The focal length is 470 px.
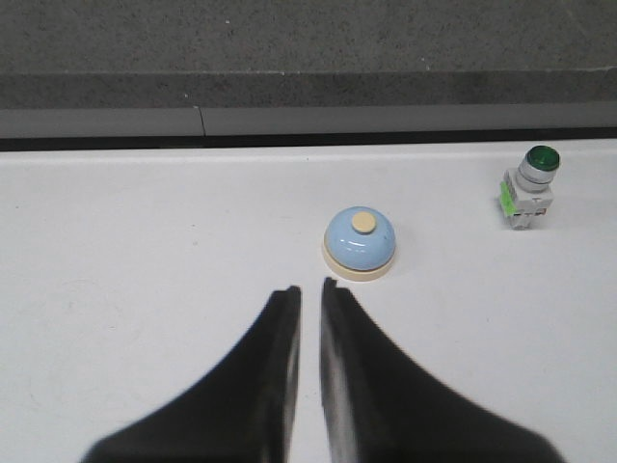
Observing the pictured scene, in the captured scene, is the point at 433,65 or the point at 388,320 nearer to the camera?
the point at 388,320

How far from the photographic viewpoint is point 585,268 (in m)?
0.41

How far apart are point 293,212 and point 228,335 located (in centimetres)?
12.9

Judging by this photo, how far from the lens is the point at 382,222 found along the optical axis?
0.39 m

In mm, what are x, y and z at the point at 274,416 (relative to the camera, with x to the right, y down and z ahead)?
(-5, 30, 70)

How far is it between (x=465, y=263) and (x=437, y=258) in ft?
0.08

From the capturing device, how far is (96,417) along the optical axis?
1.072ft

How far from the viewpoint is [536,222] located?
0.44 meters

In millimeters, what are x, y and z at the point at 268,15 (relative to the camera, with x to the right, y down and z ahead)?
(-40, -190, 465)

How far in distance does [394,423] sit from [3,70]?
45.4 cm

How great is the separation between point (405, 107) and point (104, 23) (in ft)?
0.97

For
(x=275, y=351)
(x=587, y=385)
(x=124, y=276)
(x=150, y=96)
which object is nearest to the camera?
(x=275, y=351)

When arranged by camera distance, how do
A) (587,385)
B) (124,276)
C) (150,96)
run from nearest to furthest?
(587,385) → (124,276) → (150,96)

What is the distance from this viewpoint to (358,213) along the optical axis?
390mm

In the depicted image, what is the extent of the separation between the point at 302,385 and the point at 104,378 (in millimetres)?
142

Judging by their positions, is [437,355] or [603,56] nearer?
[437,355]

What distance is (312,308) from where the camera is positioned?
38.4cm

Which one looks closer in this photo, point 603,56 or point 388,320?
point 388,320

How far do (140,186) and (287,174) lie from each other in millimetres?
141

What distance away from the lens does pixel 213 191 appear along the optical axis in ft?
1.48

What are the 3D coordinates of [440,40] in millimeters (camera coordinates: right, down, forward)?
(122, -158, 445)

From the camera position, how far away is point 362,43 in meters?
0.44

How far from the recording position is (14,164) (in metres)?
0.46
